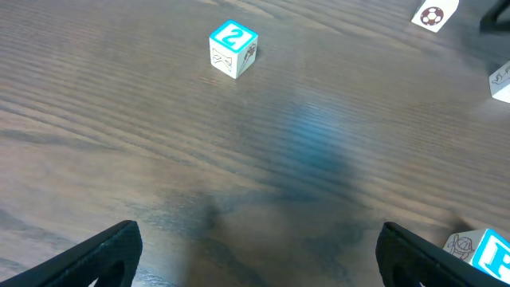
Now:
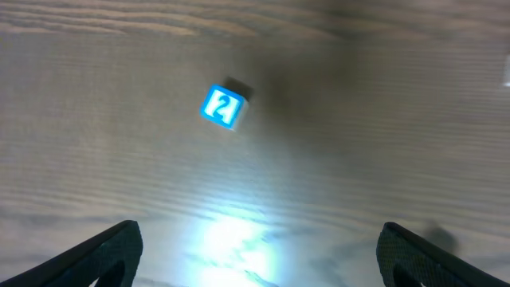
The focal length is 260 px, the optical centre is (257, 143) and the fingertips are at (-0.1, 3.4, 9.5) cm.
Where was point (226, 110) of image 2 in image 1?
[237, 40]
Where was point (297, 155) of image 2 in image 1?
[298, 113]
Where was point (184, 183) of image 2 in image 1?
[161, 117]
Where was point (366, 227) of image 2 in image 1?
[375, 203]
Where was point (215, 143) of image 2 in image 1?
[211, 85]
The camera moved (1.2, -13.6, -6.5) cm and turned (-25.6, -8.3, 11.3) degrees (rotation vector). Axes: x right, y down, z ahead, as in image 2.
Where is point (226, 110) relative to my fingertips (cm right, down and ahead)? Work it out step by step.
Same point in image 1: (237, 40)
Lens distortion: small
Without the rotation = (237, 40) rotated by (25.6, 8.3, -11.3) degrees = (234, -130)
Shift in y = -130 - 110 = -240 px
Pixels from centre = -130 - 143 = -273 px
Depth = (focal length * move down - pixels from centre * move ahead) / shift = (260 * (-13.6) - (-273) * (-6.5)) / (-240) = (-3536 - 1774.5) / (-240) = -5310.5 / (-240) = 22.1 cm
Right of the camera = (x - centre x) * depth / focal length = (226 - 257) * 22.1 / 260 = -2.6 cm
Down from the camera = (y - centre y) * depth / focal length = (110 - 143) * 22.1 / 260 = -2.8 cm
From the fingertips = (right, down, depth) - fingertips = (-2.6, -2.8, 22.1) - (-0.1, 3.4, 9.5) = (-2.5, -6.2, 12.6) cm
Between the fingers? no
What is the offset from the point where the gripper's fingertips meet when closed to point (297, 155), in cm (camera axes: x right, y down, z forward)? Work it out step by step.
Same point in image 1: (298, 113)
Lens distortion: small
Without the rotation = (298, 113) rotated by (25.6, 8.3, -11.3) degrees = (328, -38)
Shift in y = -38 - 155 = -193 px
Pixels from centre = -38 - 143 = -181 px
Depth = (focal length * move down - pixels from centre * move ahead) / shift = (260 * (-13.6) - (-181) * (-6.5)) / (-193) = (-3536 - 1176.5) / (-193) = -4712.5 / (-193) = 24.4 cm
Right of the camera = (x - centre x) * depth / focal length = (297 - 257) * 24.4 / 260 = 3.8 cm
Down from the camera = (y - centre y) * depth / focal length = (155 - 143) * 24.4 / 260 = 1.1 cm
From the fingertips = (right, down, depth) - fingertips = (3.8, 1.1, 24.4) - (-0.1, 3.4, 9.5) = (3.9, -2.3, 14.9) cm
Between the fingers? no
